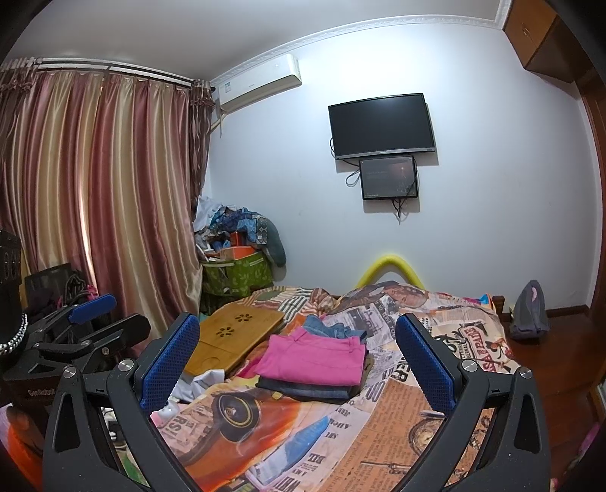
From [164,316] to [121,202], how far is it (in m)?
0.911

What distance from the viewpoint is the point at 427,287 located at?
151.5 centimetres

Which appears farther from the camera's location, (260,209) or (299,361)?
(260,209)

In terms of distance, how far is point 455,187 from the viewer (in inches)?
50.36

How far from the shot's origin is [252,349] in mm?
809

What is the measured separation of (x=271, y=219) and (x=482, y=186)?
170.1 centimetres

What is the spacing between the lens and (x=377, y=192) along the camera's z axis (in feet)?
4.872

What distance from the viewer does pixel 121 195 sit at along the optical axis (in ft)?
4.347

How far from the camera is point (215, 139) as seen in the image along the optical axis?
83.92 inches

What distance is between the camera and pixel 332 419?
0.362m

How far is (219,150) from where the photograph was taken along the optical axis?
83.77 inches

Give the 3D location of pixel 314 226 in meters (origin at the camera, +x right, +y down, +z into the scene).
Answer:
(0.145, -0.194, 1.836)

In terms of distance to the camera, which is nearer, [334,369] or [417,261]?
[334,369]

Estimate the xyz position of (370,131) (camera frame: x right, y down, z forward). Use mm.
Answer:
(513, -827, 1406)

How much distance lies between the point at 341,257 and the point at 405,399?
4.688 ft

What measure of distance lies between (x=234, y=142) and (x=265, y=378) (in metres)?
2.095

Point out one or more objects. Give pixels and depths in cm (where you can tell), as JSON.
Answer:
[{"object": "curtain", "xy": [95, 197]}, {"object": "bamboo lap tray", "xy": [235, 337], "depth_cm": 86.0}, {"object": "green storage box", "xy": [237, 274], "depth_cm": 170.8}, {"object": "grey bag", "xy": [530, 310]}]

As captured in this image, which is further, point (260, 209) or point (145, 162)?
point (260, 209)
